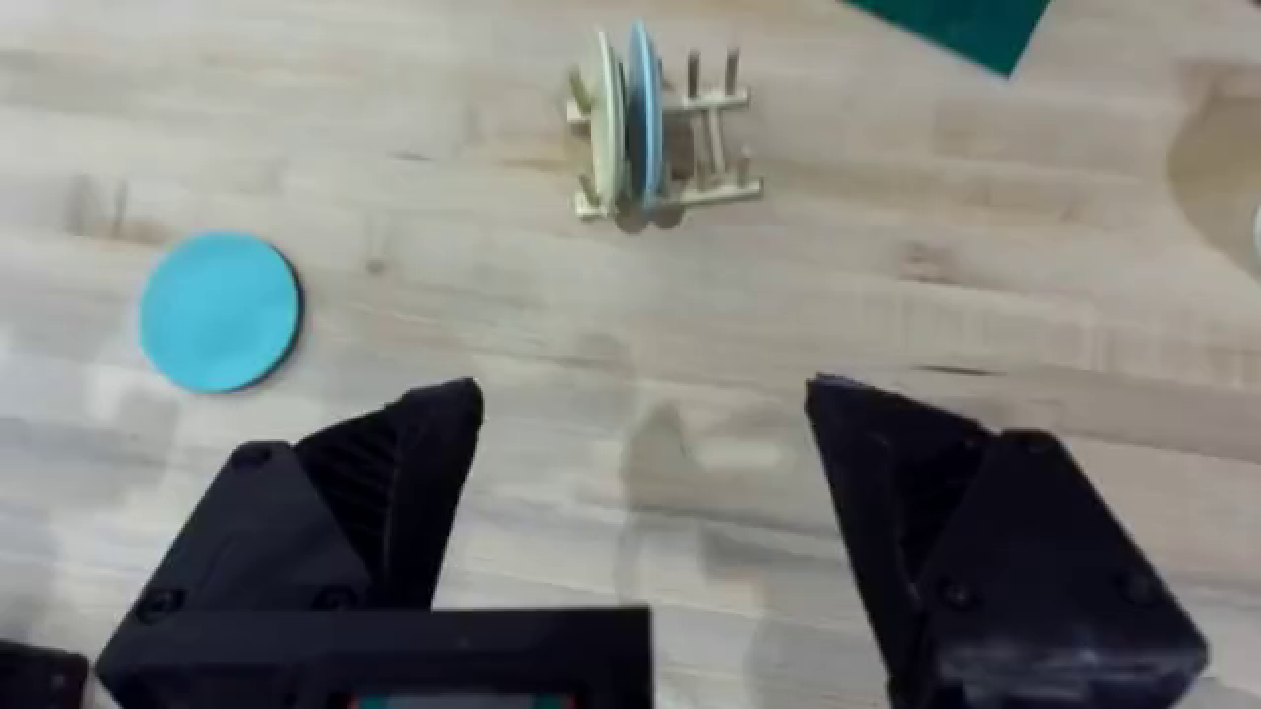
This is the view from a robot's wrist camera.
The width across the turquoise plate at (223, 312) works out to 4.8 inches.
